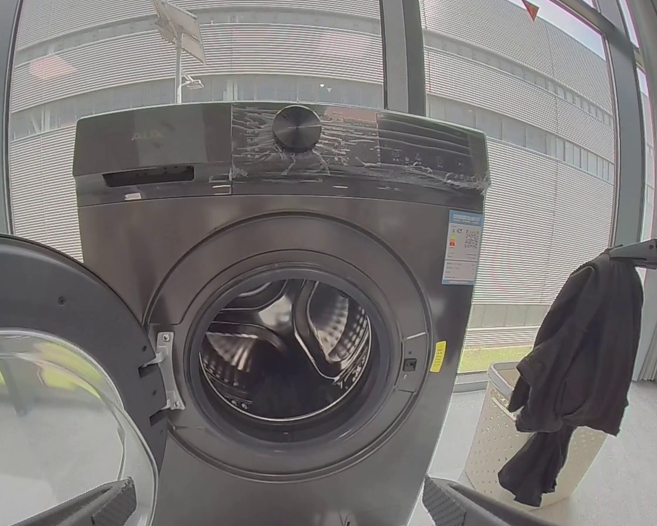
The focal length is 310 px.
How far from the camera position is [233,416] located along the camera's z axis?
475mm

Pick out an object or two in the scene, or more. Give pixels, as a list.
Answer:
- machine (284,312)

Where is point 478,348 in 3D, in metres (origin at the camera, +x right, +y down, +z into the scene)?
(0.711, 0.368, 1.352)

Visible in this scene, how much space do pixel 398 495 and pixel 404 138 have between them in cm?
66.6

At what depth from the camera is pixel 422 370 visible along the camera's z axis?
1.616ft

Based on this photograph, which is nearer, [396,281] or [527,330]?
[396,281]

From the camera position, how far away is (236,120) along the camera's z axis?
1.211 ft

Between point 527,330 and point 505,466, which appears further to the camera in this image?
point 527,330

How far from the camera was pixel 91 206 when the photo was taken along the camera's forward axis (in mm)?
335

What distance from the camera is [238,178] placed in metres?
0.376

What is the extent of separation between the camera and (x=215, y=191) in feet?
1.225

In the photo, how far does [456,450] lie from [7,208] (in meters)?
1.861

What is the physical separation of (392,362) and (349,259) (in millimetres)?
185

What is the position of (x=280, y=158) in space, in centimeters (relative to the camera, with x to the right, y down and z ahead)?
(-5.6, -13.1, 38.0)

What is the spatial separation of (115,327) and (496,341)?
1.539 m

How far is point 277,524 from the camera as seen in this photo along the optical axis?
473mm

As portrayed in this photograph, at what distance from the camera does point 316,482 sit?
0.475 metres

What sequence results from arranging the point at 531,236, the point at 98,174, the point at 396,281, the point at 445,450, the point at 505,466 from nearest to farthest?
the point at 98,174 → the point at 396,281 → the point at 505,466 → the point at 445,450 → the point at 531,236
